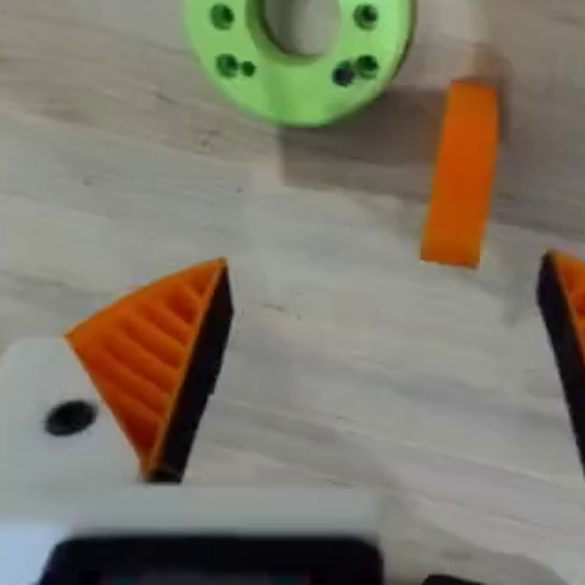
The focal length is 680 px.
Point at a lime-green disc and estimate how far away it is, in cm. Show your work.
Pixel: (298, 89)
Opposite edges: (187, 23), (412, 23)
Apparent size = 412 - 187 = 225 px
True size ≈ 9.0 cm
Depth = focal length · true size / apparent size = 680 · 9.0 / 225 = 27.2 cm
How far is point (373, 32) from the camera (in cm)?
26.1
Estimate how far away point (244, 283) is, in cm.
34.4
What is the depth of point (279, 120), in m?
0.282
